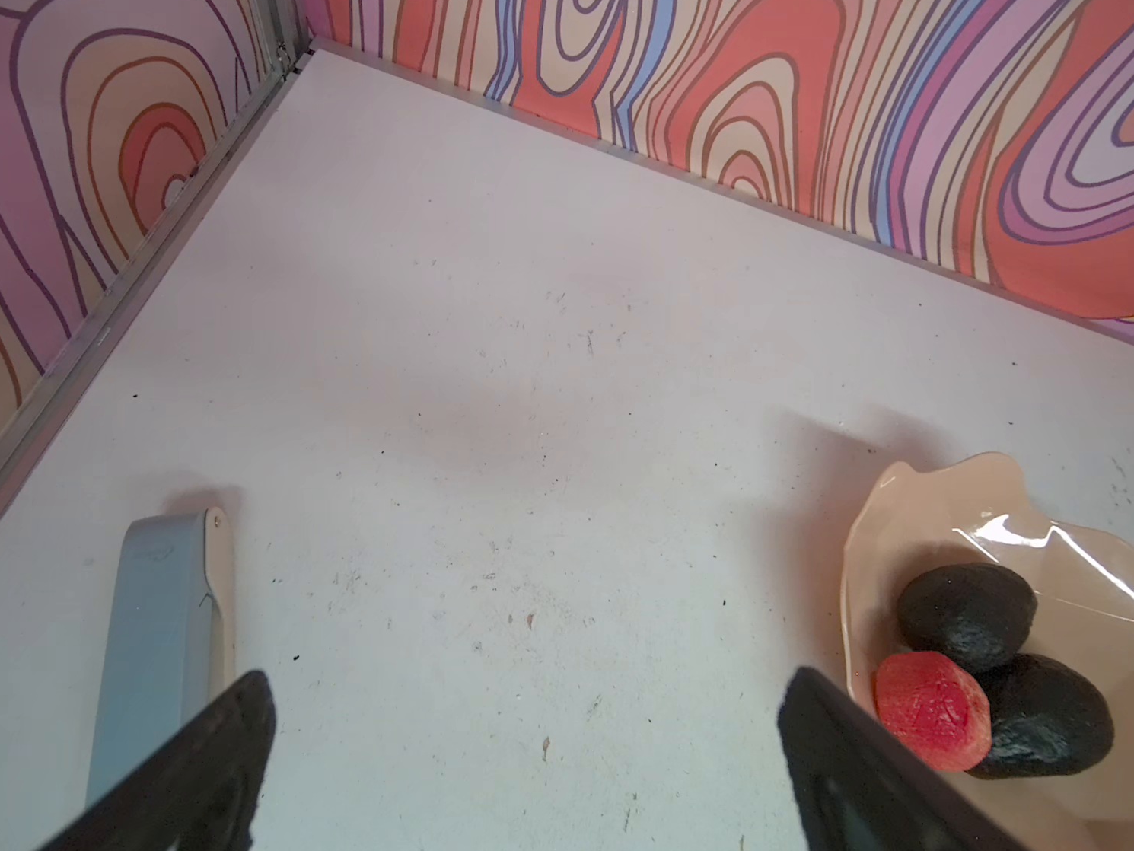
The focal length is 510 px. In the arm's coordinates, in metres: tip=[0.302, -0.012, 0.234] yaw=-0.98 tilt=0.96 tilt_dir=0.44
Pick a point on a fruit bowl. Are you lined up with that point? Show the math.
Fruit bowl: at (1105, 822)
Where the gripper would land if lowered vertically: (435, 701)
Gap right in the image: about 0.398 m
Gap up in the image: about -0.064 m
Image right, in the arm's axes = (cos(yaw), sin(yaw)) = (cos(-0.98), sin(-0.98)) = (0.557, -0.830)
Image up, in the arm's axes = (-sin(yaw), cos(yaw)) = (0.830, 0.557)
Move = gap right * image right + gap up * image up = 0.398 * (0.557, -0.830) + (-0.064) * (0.830, 0.557) = (0.169, -0.366) m
Goal = tip + move = (0.302, -0.012) + (0.169, -0.366) = (0.471, -0.378) m
Length of the move = sqrt(0.169^2 + (-0.366)^2) = 0.403 m
Lined up (within 0.02 m)? 0.403 >= 0.02, so no
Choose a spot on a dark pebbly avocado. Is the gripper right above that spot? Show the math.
Dark pebbly avocado: at (968, 606)
Where the gripper would land if lowered vertically: (435, 701)
Gap right in the image: about 0.321 m
Gap up in the image: about 0.046 m
Image right, in the arm's axes = (cos(yaw), sin(yaw)) = (cos(-0.98), sin(-0.98)) = (0.557, -0.830)
Image up, in the arm's axes = (-sin(yaw), cos(yaw)) = (0.830, 0.557)
Move = gap right * image right + gap up * image up = 0.321 * (0.557, -0.830) + 0.046 * (0.830, 0.557) = (0.217, -0.241) m
Goal = tip + move = (0.302, -0.012) + (0.217, -0.241) = (0.519, -0.253) m
Length of the move = sqrt(0.217^2 + (-0.241)^2) = 0.324 m
Lined up (within 0.02 m)? 0.324 >= 0.02, so no
